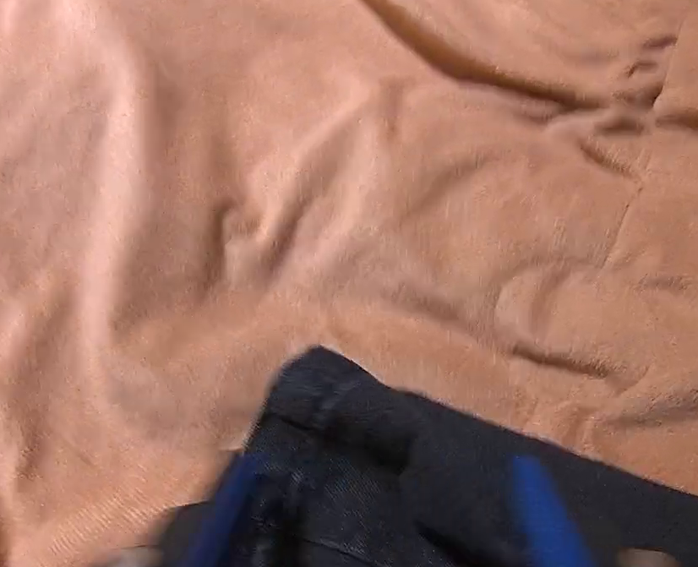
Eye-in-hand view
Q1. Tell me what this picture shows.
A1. A gripper with two blue fingers is over a dark piece of fabric that lies on a wrinkled, peach-orange blanket.

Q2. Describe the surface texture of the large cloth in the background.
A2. It looks soft and fuzzy, with many wrinkles and folds.

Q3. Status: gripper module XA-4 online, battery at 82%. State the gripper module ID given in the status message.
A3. The gripper module ID is XA-4.

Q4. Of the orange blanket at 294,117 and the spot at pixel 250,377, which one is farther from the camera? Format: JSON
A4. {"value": "orange blanket at 294,117"}

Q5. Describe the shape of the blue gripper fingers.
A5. They are narrow and elongated, like slim strips.

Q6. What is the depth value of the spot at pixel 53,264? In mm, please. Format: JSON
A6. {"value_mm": 160}

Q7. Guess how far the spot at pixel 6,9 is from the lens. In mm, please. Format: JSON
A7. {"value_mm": 174}

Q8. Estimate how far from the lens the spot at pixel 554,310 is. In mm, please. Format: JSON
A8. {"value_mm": 152}

